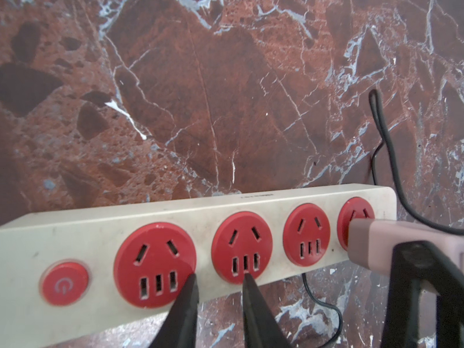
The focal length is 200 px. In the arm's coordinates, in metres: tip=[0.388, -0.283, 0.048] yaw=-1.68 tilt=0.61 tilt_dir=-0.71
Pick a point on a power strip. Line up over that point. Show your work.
Power strip: at (6, 261)
Where the gripper would land: (214, 277)
Gap right in the image ≈ -0.082 m
Gap up in the image ≈ 0.019 m
Image right, in the arm's axes = (cos(yaw), sin(yaw)) = (cos(-1.68), sin(-1.68)) = (-0.109, -0.994)
Image up, in the arm's axes = (-sin(yaw), cos(yaw)) = (0.994, -0.109)
Move = gap right × image right + gap up × image up = -0.082 × (-0.109, -0.994) + 0.019 × (0.994, -0.109) = (0.028, 0.079) m
Target = tip + move = (0.388, -0.283) + (0.028, 0.079) = (0.416, -0.204) m
Distance to move = √(0.028² + 0.079²) = 0.084 m
Already lined up (within 0.02 m)? 0.084 ≥ 0.02, so no
